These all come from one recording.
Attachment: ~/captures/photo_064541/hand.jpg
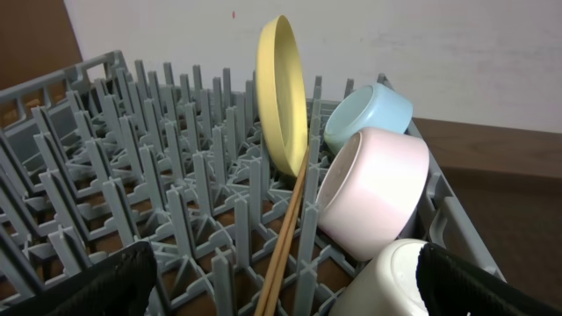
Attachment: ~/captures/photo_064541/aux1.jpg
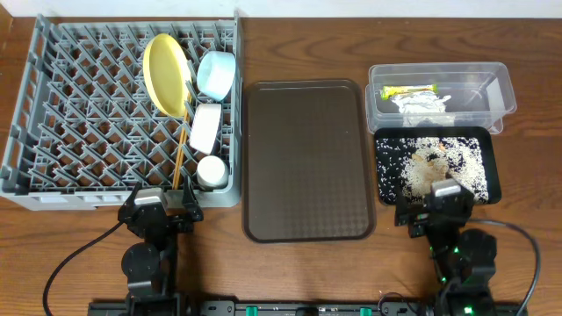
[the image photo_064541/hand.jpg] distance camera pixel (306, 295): The depth at pixel (306, 295) is 18.3 cm.
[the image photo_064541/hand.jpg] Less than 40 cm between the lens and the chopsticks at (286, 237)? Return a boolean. true
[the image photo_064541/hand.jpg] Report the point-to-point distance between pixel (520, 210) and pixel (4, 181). As the crow flies, pixel (520, 210) to pixel (4, 181) is 55.7 cm.
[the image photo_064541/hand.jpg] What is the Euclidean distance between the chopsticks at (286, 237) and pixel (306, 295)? The direct distance between the chopsticks at (286, 237) and pixel (306, 295) works out to 9.2 cm.
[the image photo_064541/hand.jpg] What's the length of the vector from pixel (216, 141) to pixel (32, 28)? Going straight from pixel (216, 141) to pixel (32, 28) covers 46.3 cm.
